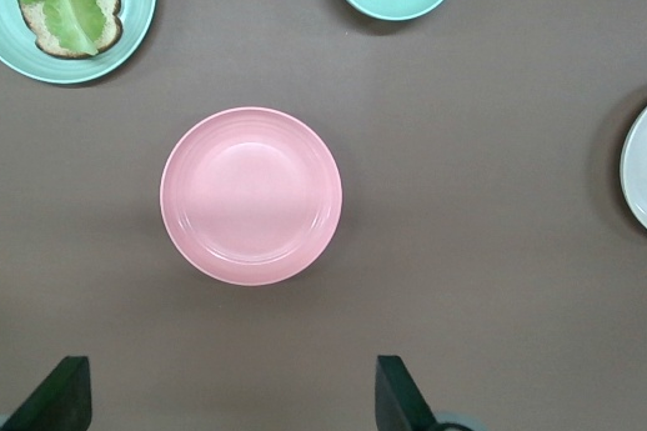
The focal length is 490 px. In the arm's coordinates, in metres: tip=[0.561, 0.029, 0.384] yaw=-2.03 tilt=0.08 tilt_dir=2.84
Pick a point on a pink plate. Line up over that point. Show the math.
Pink plate: pixel (251, 184)
Going straight down, the gripper lands at: (251, 180)
Error right in the picture: about 0.000 m
Error up in the picture: about -0.005 m
Picture right, in the arm's axes = (cos(yaw), sin(yaw)) = (cos(-2.03), sin(-2.03)) = (-0.443, -0.896)
Picture up, in the arm's axes = (-sin(yaw), cos(yaw)) = (0.896, -0.443)
Move = error right * picture right + error up * picture up = 0.000 * (-0.443, -0.896) + (-0.005) * (0.896, -0.443) = (-0.004, 0.002) m
Target = tip + move = (0.561, 0.029) + (-0.004, 0.002) = (0.557, 0.031) m
Distance to move = sqrt((-0.004)^2 + 0.002^2) = 0.004 m
Lined up to begin with (within 0.02 m)? 0.004 < 0.02, so yes
